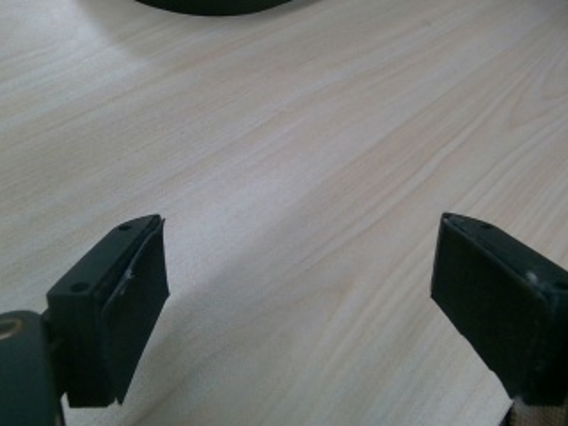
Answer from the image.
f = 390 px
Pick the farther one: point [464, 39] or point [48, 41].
Point [464, 39]

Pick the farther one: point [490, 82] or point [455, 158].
Point [490, 82]

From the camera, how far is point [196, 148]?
About 6.2 inches

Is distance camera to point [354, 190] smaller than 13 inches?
Yes

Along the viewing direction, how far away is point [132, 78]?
About 6.6 inches

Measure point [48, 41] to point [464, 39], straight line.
About 9.1 inches

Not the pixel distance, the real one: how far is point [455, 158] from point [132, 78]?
About 6.2 inches

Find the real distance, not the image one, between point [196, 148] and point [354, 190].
About 2.7 inches

